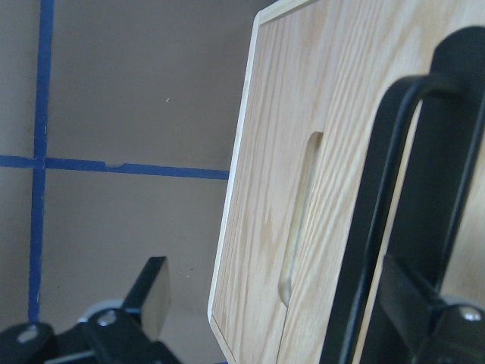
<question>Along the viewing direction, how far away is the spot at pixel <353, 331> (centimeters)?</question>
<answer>about 14.3 cm</answer>
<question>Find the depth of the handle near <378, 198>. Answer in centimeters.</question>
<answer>about 13.2 cm</answer>
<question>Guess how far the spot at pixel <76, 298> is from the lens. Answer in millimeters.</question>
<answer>about 350 mm</answer>
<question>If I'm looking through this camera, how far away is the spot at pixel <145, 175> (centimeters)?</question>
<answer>about 34.9 cm</answer>
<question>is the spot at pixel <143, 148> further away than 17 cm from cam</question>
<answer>yes</answer>
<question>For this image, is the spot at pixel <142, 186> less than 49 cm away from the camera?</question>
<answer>yes</answer>
